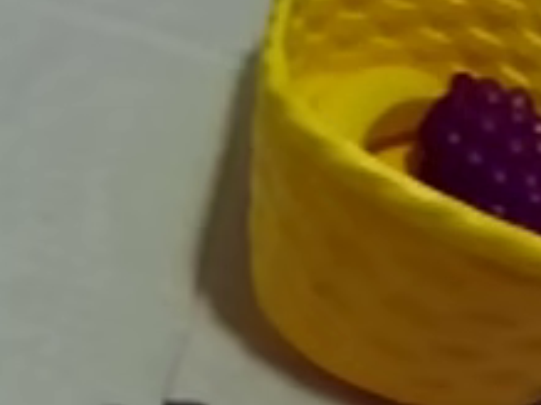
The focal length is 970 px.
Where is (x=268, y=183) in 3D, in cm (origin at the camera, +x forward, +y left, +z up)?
(30.2, 0.1, 0.6)

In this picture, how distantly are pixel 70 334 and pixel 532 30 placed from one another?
0.259 meters

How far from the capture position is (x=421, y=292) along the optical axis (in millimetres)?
286

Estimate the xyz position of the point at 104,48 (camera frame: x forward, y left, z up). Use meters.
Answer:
(0.444, 0.077, 0.073)

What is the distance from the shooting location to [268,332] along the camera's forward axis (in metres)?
0.351

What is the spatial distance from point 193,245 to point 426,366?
0.107m

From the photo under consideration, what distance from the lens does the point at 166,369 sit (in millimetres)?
326

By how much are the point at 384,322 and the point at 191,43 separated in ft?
0.696

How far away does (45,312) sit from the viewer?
0.328 m

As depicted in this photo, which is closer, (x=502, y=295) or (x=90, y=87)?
(x=502, y=295)

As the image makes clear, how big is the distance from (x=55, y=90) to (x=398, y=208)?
0.204m

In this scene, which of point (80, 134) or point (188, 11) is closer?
point (80, 134)

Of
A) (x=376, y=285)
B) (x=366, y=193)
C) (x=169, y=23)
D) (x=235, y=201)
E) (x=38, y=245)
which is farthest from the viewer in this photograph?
(x=169, y=23)

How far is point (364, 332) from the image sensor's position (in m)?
0.310

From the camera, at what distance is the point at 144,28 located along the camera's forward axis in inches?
18.27

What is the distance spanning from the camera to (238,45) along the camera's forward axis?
476mm

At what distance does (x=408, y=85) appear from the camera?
45.6 centimetres

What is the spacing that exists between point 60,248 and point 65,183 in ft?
0.115

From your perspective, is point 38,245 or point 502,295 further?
point 38,245

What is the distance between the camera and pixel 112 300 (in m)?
0.341

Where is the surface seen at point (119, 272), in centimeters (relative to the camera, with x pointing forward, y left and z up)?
(35.1, 5.5, -2.6)

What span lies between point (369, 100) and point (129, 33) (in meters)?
0.120

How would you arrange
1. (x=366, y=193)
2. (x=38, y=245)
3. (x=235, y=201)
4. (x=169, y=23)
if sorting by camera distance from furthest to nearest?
(x=169, y=23) → (x=235, y=201) → (x=38, y=245) → (x=366, y=193)
